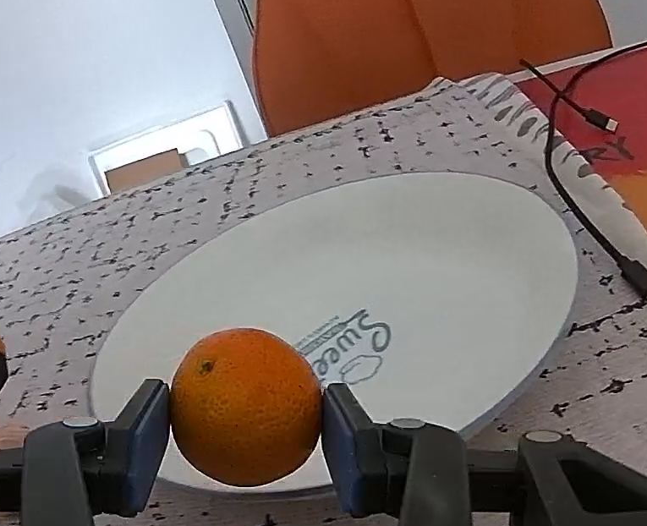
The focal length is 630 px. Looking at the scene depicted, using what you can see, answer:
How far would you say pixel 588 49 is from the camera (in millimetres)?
725

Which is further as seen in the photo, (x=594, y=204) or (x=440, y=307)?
(x=594, y=204)

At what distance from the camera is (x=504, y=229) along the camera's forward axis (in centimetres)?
27.0

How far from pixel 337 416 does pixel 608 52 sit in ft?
1.759

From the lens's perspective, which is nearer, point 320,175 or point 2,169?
point 320,175

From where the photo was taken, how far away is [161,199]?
0.534m

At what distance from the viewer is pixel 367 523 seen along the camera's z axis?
0.194 m

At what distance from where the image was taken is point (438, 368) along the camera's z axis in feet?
0.788

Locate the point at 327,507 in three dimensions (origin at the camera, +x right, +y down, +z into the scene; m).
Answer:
(0.003, 0.084, 0.206)

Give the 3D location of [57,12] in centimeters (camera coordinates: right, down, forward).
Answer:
(-75.2, -72.7, 160.5)

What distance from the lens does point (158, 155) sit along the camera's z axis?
179.7 cm

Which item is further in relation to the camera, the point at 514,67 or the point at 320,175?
the point at 514,67

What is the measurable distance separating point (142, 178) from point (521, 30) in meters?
1.315

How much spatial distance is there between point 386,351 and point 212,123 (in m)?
1.605

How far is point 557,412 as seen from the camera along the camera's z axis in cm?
20.8

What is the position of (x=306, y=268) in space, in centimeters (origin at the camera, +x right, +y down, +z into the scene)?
(-0.9, 0.3, 32.3)

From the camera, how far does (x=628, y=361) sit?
0.214m

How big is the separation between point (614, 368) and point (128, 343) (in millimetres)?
205

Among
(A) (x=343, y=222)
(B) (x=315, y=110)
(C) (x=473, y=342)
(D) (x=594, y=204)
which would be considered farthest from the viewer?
(B) (x=315, y=110)

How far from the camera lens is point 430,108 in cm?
50.1

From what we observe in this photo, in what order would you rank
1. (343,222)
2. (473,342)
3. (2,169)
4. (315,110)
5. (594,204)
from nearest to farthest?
1. (473,342)
2. (594,204)
3. (343,222)
4. (315,110)
5. (2,169)

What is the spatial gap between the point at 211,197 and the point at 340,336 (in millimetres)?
251

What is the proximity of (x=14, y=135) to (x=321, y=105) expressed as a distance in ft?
4.618
